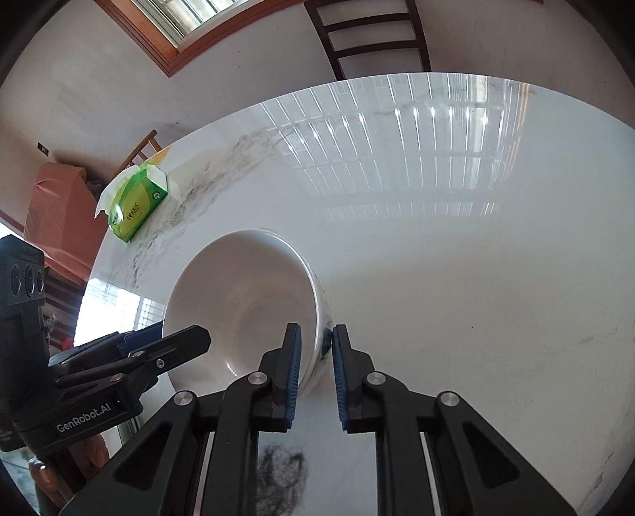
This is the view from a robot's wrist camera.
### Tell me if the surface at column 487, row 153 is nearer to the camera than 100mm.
no

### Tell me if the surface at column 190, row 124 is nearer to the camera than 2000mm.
yes

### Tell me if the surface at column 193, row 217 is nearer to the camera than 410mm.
yes

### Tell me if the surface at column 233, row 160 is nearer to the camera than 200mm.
no

